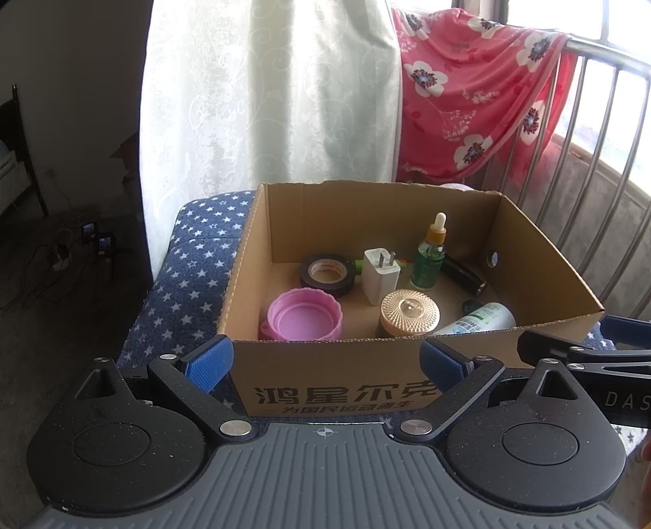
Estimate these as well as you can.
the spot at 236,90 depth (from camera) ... 20.1 in.
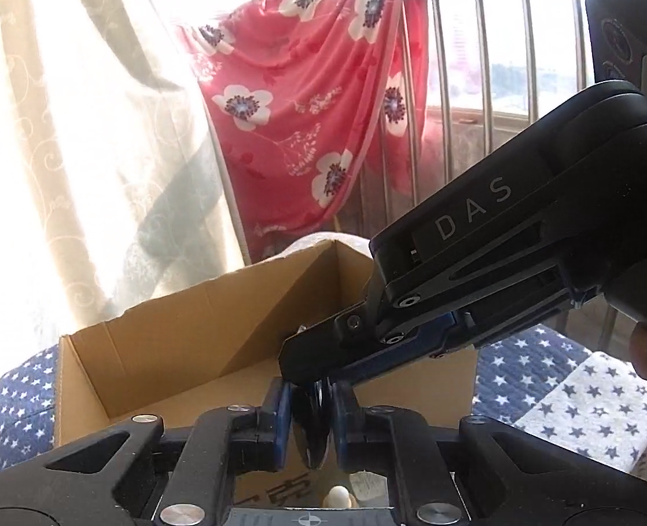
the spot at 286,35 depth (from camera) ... 60.1 in.
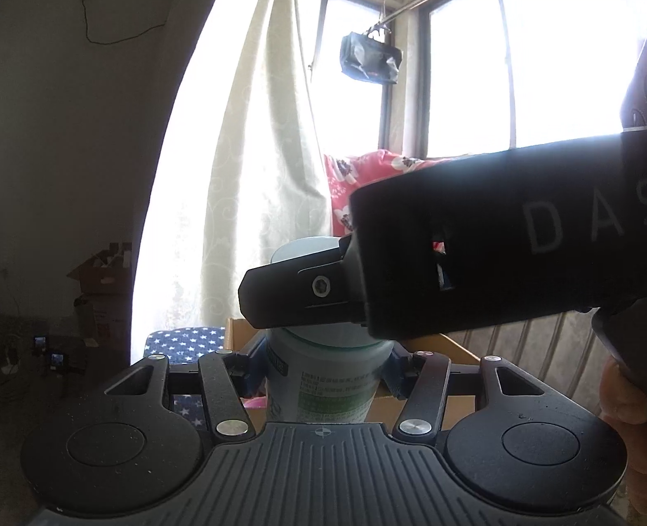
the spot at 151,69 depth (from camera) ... 49.0 in.
